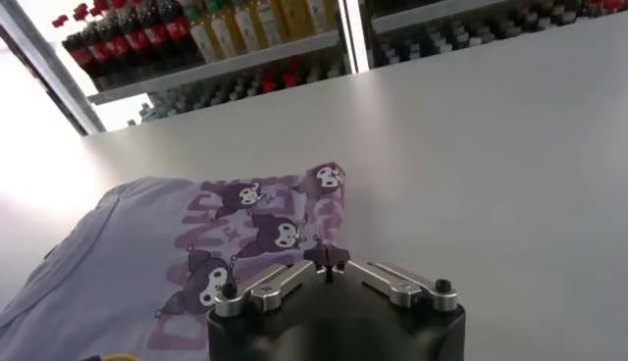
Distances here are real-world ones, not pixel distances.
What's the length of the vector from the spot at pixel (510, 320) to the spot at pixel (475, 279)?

1.2 inches

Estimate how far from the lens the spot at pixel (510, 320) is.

7.0 inches

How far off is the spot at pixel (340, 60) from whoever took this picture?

45.5 inches

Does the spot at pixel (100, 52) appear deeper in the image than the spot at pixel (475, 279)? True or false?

true

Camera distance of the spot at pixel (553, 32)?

16.4 inches

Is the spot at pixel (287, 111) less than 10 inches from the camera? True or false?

false

